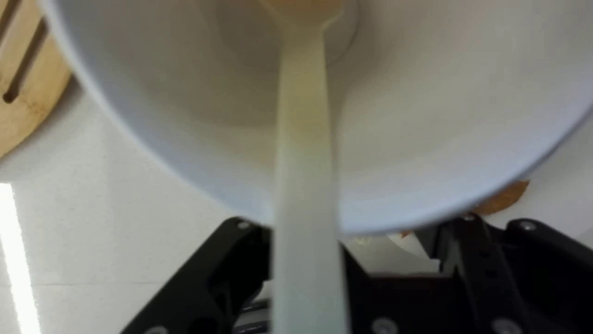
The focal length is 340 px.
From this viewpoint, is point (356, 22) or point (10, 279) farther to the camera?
point (10, 279)

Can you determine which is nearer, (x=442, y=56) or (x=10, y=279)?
(x=442, y=56)

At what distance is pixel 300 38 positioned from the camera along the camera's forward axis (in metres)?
0.09

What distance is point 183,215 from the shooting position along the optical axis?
0.17m

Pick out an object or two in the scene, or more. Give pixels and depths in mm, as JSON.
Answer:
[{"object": "white paper cup", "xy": [194, 116], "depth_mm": 61}, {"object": "pale plastic utensil handle", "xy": [305, 153], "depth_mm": 62}]

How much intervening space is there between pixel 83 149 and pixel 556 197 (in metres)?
0.24

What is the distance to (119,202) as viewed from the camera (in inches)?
6.53

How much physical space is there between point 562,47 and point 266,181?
5.7cm

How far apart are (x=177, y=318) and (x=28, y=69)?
4.85 inches

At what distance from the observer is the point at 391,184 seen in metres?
0.07

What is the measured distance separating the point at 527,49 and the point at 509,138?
1.9 cm

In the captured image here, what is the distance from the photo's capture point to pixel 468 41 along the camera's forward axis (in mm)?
82

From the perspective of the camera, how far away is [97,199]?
0.537 feet

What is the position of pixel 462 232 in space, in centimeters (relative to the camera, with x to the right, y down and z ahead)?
(5.1, 2.0, 10.6)

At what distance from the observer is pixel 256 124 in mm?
76

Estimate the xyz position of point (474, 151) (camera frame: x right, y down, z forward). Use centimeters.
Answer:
(3.3, -0.3, 6.5)

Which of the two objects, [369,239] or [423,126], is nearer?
[423,126]

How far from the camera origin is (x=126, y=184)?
163 mm
